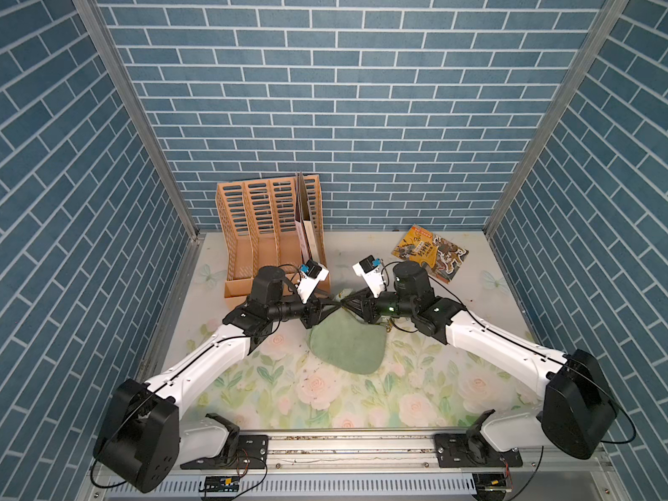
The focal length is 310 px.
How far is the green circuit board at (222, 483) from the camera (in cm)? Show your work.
Physical span ≈ 8.8 cm
Endpoints: (203, 483), (240, 483)
Span in pixels = 240 − 203 = 37 px
Distance from the camera = focal length × physical span ÷ span in pixels = 310 × 8.8 ÷ 37 = 73.7 cm
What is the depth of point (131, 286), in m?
0.89
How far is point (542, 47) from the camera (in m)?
0.79
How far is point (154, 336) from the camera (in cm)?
99.9
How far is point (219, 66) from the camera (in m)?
0.82
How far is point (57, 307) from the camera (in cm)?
63.7
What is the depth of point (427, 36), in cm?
76.4
